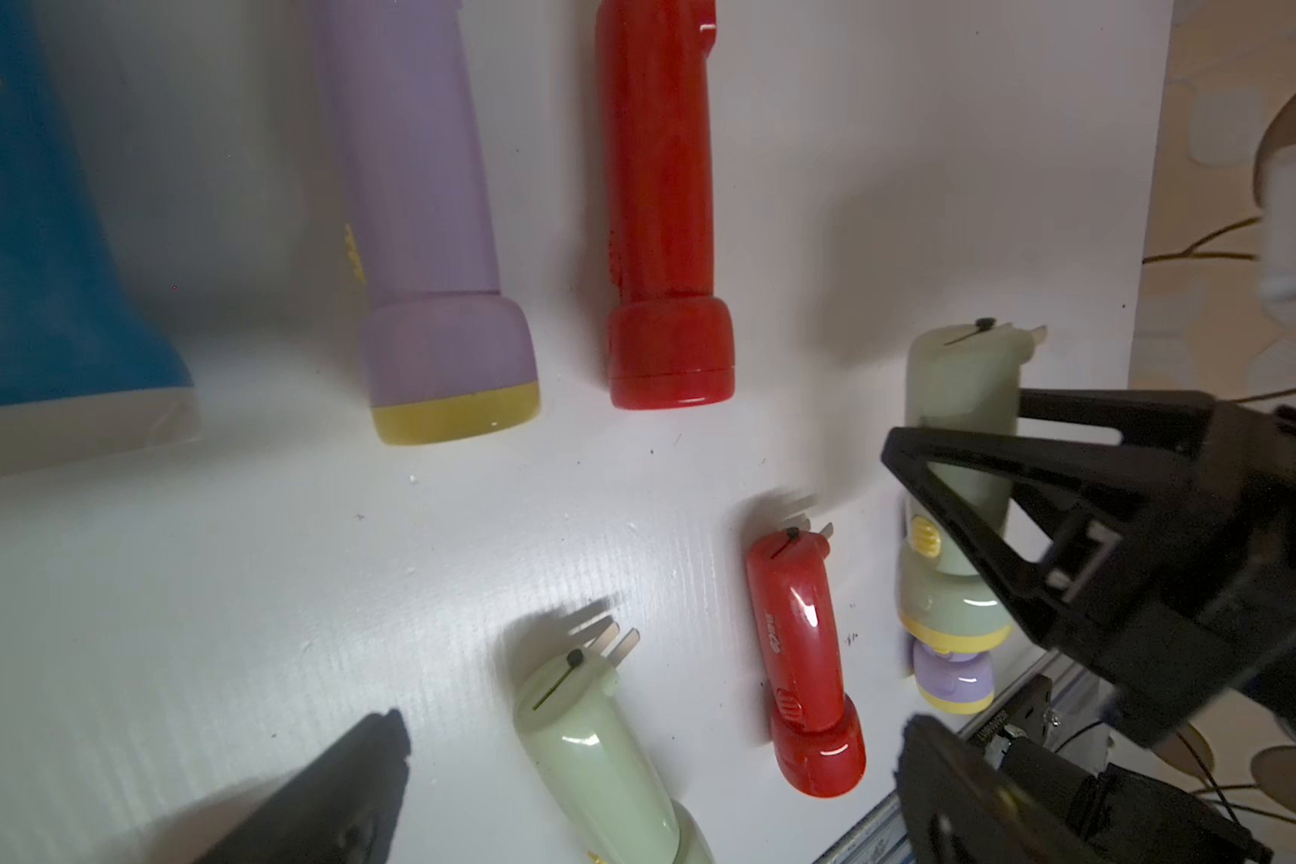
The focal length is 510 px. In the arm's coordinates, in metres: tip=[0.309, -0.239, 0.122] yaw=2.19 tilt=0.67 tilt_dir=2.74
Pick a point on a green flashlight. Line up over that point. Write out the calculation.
Green flashlight: at (959, 379)
Spot straight below the gripper: (488, 571)
Error right in the picture ≈ 0.157 m
Error up in the picture ≈ 0.063 m
Picture right, in the arm's axes = (cos(yaw), sin(yaw)) = (cos(2.19), sin(2.19)) = (-0.580, 0.814)
Picture up, in the arm's axes = (-sin(yaw), cos(yaw)) = (-0.814, -0.580)
Move = error right · picture right + error up · picture up = 0.157 · (-0.580, 0.814) + 0.063 · (-0.814, -0.580) = (-0.142, 0.091) m
New position = tip + move = (0.309, -0.239) + (-0.142, 0.091) = (0.167, -0.148) m
Length of the move = √((-0.142)² + 0.091²) = 0.169 m
Already lined up (within 0.02 m)? 0.169 ≥ 0.02, so no
